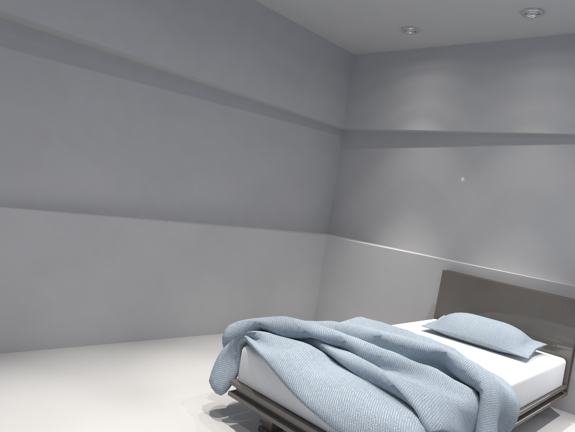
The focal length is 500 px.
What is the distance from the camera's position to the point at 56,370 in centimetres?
295

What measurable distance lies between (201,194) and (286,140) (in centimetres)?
106

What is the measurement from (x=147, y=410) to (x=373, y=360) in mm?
1218

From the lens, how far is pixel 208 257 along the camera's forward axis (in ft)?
13.2

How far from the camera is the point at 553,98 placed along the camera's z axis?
3.78 meters

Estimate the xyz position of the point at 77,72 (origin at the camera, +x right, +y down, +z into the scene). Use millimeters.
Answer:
(-1371, -932, 3246)

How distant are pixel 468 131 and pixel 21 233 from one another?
347 centimetres

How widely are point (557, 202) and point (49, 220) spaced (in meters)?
3.60

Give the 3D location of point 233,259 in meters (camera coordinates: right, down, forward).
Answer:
(-0.45, 0.37, 4.18)

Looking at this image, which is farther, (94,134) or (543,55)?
(543,55)

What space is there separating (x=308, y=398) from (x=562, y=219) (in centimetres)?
264

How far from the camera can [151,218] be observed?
149 inches

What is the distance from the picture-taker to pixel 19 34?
117 inches

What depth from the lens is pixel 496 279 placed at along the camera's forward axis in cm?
392

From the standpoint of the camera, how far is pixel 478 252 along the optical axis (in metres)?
4.13

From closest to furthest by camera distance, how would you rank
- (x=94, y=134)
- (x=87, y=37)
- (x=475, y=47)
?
(x=87, y=37) < (x=94, y=134) < (x=475, y=47)

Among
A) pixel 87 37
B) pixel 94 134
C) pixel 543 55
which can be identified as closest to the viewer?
pixel 87 37

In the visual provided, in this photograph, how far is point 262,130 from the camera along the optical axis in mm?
4438

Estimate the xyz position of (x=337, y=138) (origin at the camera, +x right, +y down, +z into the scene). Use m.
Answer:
(0.52, -0.81, 5.18)

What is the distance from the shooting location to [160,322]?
3793 mm

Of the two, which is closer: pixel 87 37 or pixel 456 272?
pixel 87 37

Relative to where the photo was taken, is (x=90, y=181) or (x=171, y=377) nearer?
(x=171, y=377)

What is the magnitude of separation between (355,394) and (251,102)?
288 centimetres
